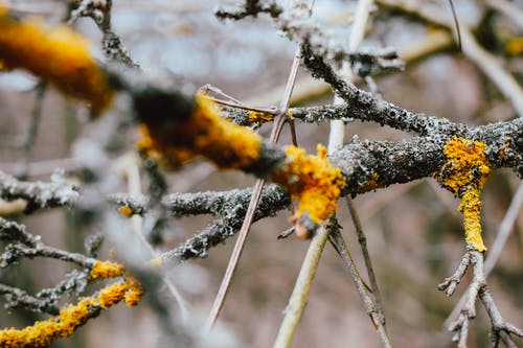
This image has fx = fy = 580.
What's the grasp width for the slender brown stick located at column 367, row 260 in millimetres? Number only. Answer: 4
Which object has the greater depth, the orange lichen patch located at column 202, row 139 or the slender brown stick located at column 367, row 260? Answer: slender brown stick
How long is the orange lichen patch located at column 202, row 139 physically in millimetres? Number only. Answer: 45
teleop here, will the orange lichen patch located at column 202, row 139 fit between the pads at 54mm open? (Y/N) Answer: Y
